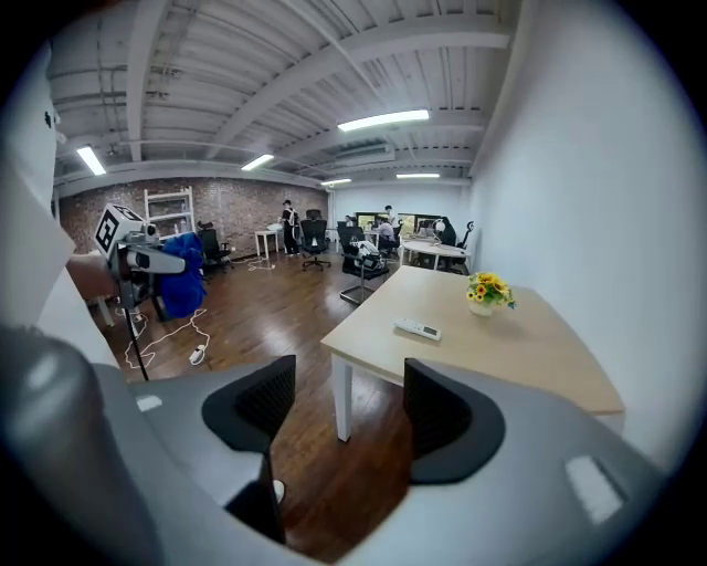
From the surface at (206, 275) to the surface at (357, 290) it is 3197 millimetres.
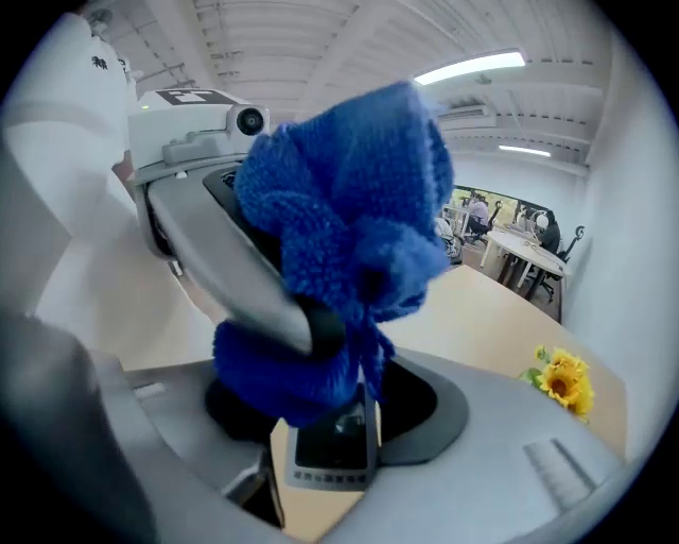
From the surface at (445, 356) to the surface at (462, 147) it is 5338 millimetres.
